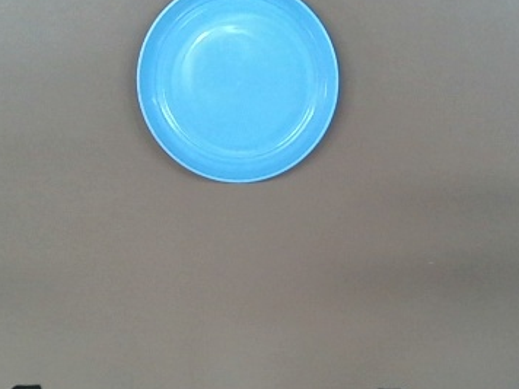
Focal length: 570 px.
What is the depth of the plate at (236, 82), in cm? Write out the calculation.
True size: about 20.3 cm
Edge pixels: (136, 80), (340, 80)
Apparent size = 340 - 136 = 204 px
Distance from the camera = focal length * true size / apparent size = 570 * 20.3 / 204 = 56.7 cm
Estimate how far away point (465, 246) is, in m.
0.616
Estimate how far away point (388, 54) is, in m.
0.567
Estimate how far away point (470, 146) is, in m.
0.588
